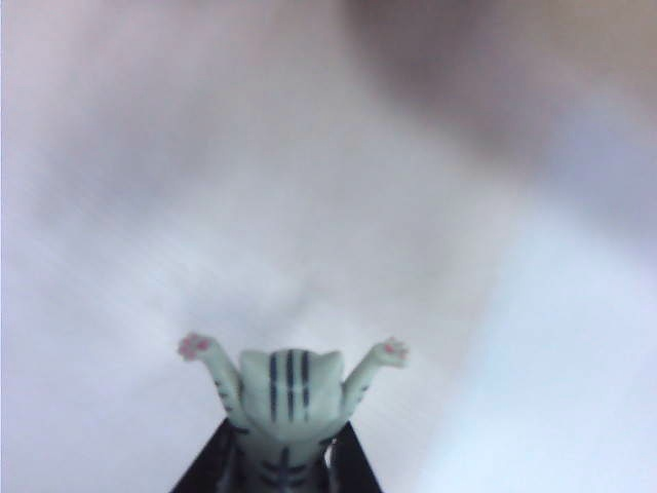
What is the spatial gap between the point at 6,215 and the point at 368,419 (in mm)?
131

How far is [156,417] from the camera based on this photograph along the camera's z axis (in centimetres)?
15.1

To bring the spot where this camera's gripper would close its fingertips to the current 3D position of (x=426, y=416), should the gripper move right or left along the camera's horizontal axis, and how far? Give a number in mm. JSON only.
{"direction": "right", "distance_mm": 37}

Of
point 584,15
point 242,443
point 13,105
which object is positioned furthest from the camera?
point 13,105

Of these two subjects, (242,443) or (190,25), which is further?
(190,25)

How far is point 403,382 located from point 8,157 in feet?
0.46

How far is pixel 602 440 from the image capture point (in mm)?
139

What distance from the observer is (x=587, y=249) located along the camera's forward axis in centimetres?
13.3

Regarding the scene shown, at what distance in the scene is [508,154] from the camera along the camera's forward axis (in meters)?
0.13

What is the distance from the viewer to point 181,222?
5.64 inches

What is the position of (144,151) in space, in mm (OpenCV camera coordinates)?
(-57, -28, 142)

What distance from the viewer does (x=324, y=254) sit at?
0.14 m

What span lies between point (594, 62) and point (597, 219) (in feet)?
0.14

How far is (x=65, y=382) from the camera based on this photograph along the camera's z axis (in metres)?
0.15

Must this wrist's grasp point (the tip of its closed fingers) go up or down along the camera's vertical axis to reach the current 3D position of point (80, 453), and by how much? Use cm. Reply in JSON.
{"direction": "down", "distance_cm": 3.2}

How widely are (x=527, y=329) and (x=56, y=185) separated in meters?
0.15

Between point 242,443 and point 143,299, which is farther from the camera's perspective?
point 143,299

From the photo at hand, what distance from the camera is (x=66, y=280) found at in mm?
149

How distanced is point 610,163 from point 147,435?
16.2 cm

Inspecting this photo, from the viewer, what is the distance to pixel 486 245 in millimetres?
135

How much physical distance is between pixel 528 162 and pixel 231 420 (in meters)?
0.10

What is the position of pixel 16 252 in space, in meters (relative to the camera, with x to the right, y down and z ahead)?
(-0.101, 0.002, 0.149)

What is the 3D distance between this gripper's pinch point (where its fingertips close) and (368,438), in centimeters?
5.8

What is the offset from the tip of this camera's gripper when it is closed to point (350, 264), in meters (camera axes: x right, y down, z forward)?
(0.014, -0.031, 0.044)

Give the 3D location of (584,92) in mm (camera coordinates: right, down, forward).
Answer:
(67, -41, 126)

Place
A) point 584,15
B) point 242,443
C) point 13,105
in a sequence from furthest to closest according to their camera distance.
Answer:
point 13,105 → point 584,15 → point 242,443
